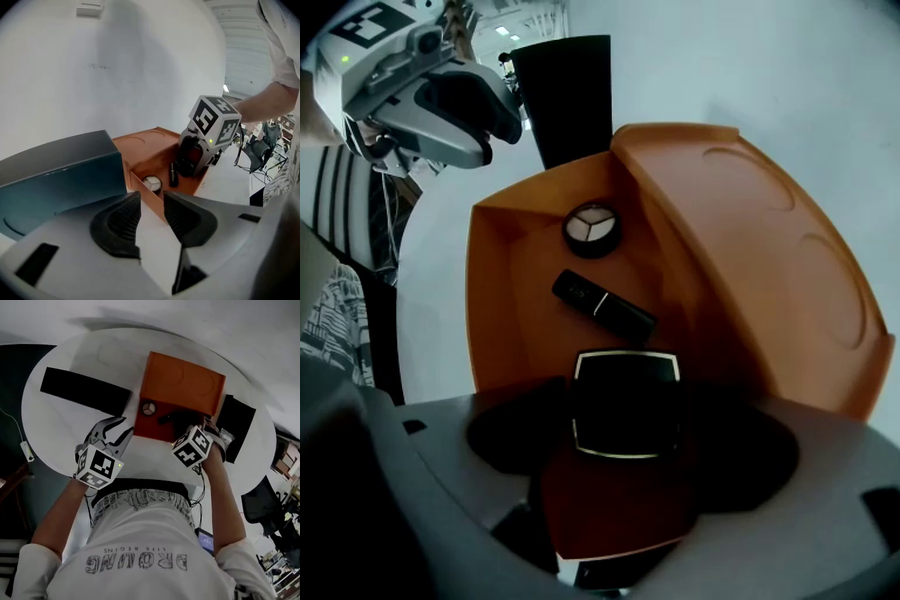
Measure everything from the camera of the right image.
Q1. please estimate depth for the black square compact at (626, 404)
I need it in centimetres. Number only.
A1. 9.3

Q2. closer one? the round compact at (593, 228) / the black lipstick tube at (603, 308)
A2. black lipstick tube

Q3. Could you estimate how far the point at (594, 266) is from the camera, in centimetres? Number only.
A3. 14.6

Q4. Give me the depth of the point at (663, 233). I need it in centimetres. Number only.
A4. 11.3

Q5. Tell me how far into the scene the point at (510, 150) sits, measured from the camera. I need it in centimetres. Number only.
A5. 27.3

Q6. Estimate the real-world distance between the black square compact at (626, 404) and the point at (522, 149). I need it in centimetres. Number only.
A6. 41.8

